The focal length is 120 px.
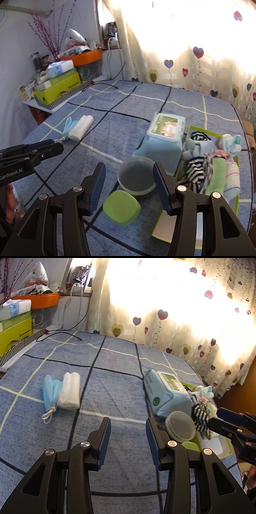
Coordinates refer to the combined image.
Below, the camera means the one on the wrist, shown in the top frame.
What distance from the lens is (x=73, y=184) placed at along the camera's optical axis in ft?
0.766

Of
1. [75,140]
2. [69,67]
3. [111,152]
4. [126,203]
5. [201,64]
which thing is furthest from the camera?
[69,67]

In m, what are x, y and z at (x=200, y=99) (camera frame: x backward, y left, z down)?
(-0.464, -0.327, -0.131)

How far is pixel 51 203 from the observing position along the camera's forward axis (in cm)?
5.9

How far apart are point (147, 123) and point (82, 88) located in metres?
0.502

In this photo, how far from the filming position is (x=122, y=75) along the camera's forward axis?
683 mm

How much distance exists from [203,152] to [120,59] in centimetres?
74.7

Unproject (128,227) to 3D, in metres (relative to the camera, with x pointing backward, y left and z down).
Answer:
(-0.162, 0.000, 0.176)

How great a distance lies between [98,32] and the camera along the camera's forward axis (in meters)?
0.636

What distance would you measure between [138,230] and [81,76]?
844 mm

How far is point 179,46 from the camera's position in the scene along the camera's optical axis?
479 mm

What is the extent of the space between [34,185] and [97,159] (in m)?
0.199

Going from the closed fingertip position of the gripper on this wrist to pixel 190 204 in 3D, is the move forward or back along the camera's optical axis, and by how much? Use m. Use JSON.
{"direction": "back", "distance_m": 0.071}

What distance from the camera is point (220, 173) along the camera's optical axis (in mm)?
164

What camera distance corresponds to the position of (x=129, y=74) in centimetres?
64.3

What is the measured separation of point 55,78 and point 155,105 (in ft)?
1.794

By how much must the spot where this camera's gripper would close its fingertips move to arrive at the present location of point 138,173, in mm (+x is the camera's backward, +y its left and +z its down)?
(-65, -16, 33)

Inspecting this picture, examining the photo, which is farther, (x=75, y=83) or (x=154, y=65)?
(x=75, y=83)

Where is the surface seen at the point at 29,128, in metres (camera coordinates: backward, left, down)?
(-0.938, 1.004, -0.004)

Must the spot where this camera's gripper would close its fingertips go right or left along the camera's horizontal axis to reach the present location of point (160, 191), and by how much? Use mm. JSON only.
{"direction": "right", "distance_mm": 24}

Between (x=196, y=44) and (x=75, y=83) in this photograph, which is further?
(x=75, y=83)

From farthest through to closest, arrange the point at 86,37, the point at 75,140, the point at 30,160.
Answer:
the point at 86,37, the point at 75,140, the point at 30,160

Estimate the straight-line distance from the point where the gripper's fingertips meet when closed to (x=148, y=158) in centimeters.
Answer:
10.6

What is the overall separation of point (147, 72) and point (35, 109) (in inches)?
40.18

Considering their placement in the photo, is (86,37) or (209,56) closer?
(209,56)

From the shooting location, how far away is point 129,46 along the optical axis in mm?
531

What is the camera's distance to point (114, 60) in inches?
29.35
